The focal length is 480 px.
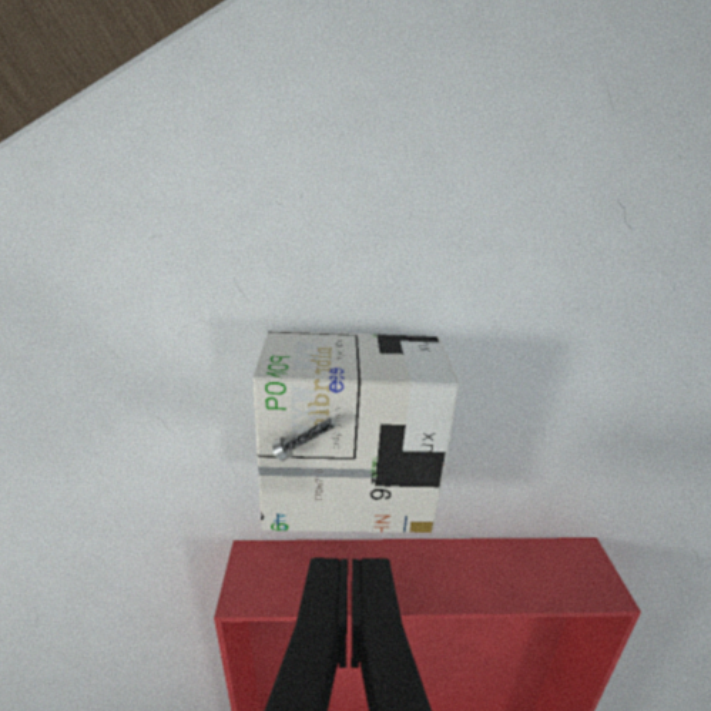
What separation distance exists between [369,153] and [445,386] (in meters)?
0.081

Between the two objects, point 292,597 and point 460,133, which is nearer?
point 460,133

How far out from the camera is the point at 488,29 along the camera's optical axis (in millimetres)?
143

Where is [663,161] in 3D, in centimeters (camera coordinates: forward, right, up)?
(16.1, 10.4, 6.5)

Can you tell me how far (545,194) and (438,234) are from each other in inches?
1.52

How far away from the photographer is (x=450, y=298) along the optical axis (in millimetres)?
182

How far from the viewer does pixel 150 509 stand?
0.227m

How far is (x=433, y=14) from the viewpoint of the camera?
0.141 meters

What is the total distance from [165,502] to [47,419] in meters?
0.063

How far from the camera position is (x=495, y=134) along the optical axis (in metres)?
0.156

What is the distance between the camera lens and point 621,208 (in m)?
0.168

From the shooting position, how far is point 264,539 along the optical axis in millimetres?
238

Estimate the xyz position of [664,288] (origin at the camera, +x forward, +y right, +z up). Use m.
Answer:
(0.182, 0.119, 0.026)

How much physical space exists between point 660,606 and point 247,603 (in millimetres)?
235

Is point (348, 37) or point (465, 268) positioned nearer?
point (348, 37)

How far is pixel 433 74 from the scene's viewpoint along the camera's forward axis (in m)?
0.148

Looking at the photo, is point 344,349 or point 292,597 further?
point 292,597
